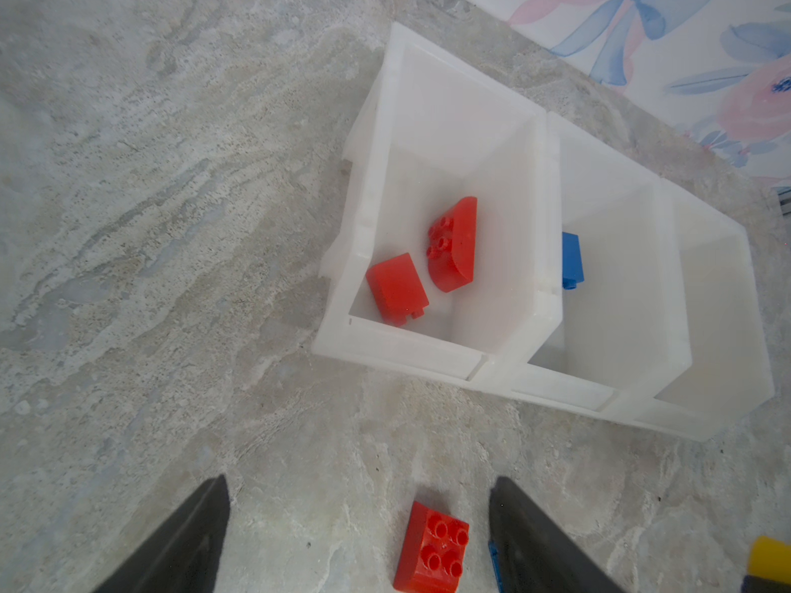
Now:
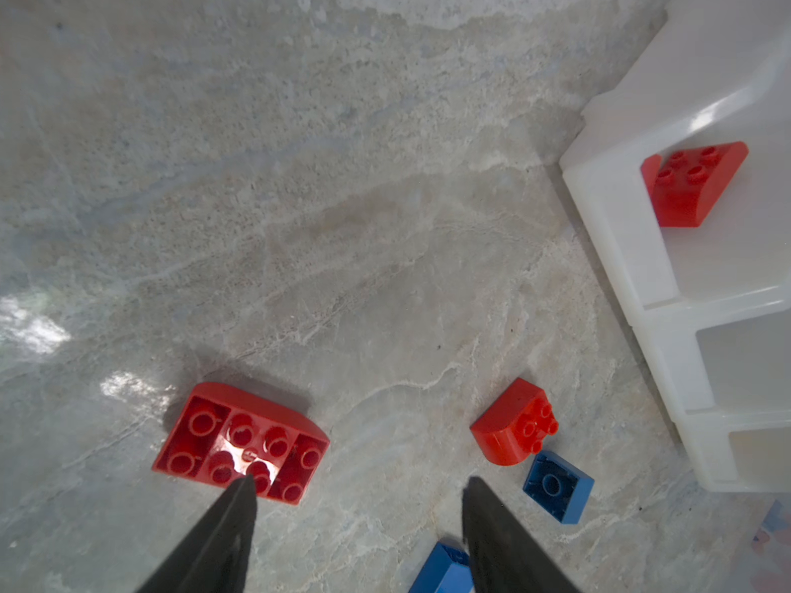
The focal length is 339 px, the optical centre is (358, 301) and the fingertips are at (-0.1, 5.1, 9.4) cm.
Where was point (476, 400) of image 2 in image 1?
[383, 556]
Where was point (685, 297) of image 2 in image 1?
[488, 353]
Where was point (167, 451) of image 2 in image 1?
out of view
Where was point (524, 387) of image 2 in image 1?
[418, 512]
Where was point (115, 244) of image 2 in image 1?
out of view
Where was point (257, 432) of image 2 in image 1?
out of view
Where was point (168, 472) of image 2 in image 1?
out of view
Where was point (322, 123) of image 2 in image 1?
[83, 472]
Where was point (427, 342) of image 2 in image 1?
[293, 550]
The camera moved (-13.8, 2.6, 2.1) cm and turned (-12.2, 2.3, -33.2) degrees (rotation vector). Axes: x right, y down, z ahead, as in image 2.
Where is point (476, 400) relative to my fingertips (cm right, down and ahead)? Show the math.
Same point in image 1: (383, 556)
Lens distortion: small
Corrected for the turn = (383, 556) rotated by (12.2, -2.3, 33.2) degrees = (259, 434)
Disparity in x = 259 - 476 = -217 px
Pixels from centre = 259 - 358 = -99 px
Depth = (focal length · move right - pixels from centre · move ahead) / disparity = (339 · (-13.8) - (-99) · 2.1) / (-217) = (-4678.2 - (-207.9)) / (-217) = -4470.3 / (-217) = 20.6 cm
Right of the camera ≈ 7.2 cm
Down from the camera ≈ 5.6 cm
Offset = (right, down, depth) - fingertips = (7.2, 5.6, 20.6) - (-0.1, 5.1, 9.4) = (7.3, 0.5, 11.2) cm
Would closing now pinch that exact spot? no
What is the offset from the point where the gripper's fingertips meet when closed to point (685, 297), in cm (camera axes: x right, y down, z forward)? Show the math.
Same point in image 1: (488, 353)
Lens distortion: small
Corrected for the turn = (488, 353) rotated by (12.2, -2.3, 33.2) degrees = (442, 340)
Disparity in x = 442 - 685 = -243 px
Pixels from centre = 442 - 358 = 84 px
Depth = (focal length · move right - pixels from centre · move ahead) / disparity = (339 · (-13.8) - 84 · 2.1) / (-243) = (-4678.2 - 176.4) / (-243) = -4854.6 / (-243) = 20.0 cm
Right of the camera = (x - centre x) · depth / focal length = (685 - 358) · 20.0 / 339 = 19.3 cm
Down from the camera = (y - centre y) · depth / focal length = (297 - 301) · 20.0 / 339 = -0.2 cm
Offset = (right, down, depth) - fingertips = (19.3, -0.2, 20.0) - (-0.1, 5.1, 9.4) = (19.4, -5.3, 10.6) cm
Would closing now pinch that exact spot? no
